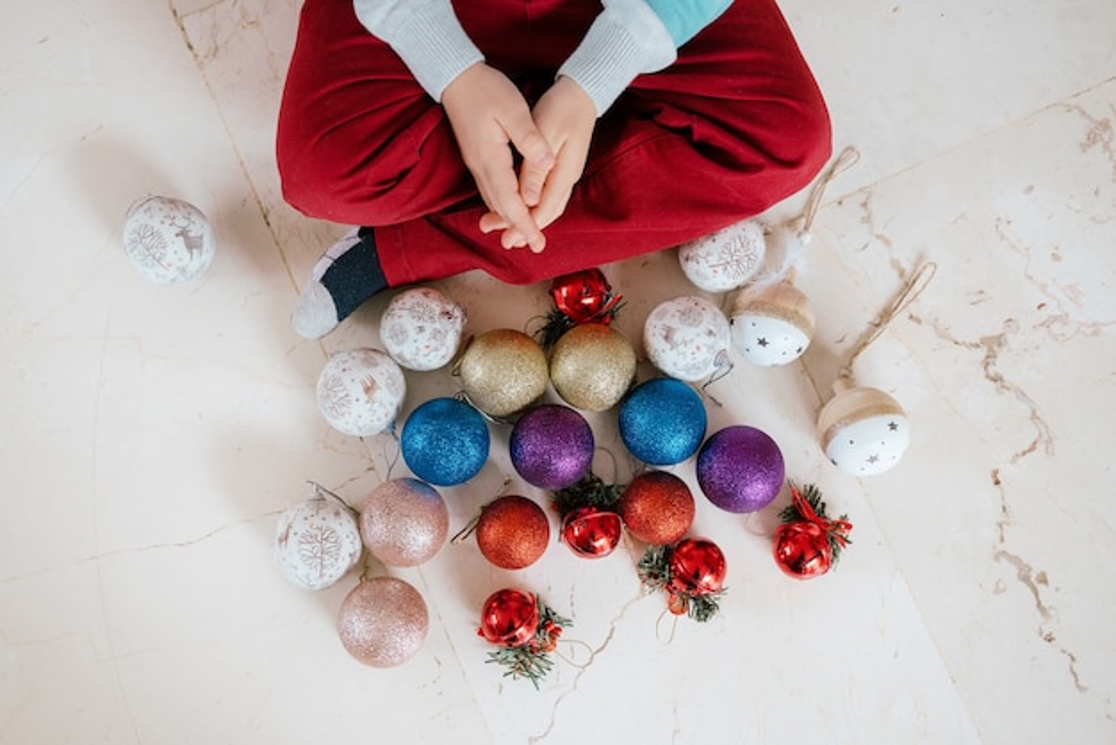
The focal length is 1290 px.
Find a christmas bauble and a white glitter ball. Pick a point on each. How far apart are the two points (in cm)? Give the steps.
Christmas bauble: at (316, 542), depth ≈ 91.5 cm
White glitter ball: at (168, 239), depth ≈ 92.8 cm
Difference across the image ≈ 24.1 cm
Depth difference = 92.8 − 91.5 = 1.3 cm
Distance = √(difference across the image² + depth difference²) = √(24.1² + 1.3²) = 24.1 cm
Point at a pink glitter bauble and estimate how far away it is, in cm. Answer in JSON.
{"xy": [382, 622], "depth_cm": 90.8}
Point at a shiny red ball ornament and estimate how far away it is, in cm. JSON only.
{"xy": [808, 535], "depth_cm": 94.6}
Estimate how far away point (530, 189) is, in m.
0.871
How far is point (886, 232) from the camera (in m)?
1.023
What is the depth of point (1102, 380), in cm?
101.6
